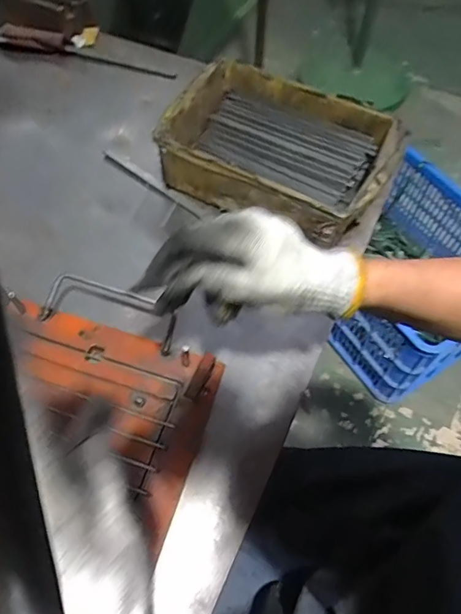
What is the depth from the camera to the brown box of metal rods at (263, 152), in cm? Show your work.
Edge pixels: (164, 111), (382, 188)
Physical size across the line of sight ≈ 27.9 cm
Apparent size = √((382 - 164)² + (188 - 111)²) = 231 px
Focal length ≈ 480 px
Depth = focal length × physical size / apparent size = 480 × 27.9 / 231 = 58.0 cm
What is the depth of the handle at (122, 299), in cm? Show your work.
Edge pixels: (48, 294), (174, 331)
Physical size across the line of sight ≈ 12.7 cm
Apparent size = √((174 - 48)² + (331 - 294)²) = 131 px
Depth = focal length × physical size / apparent size = 480 × 12.7 / 131 = 46.5 cm
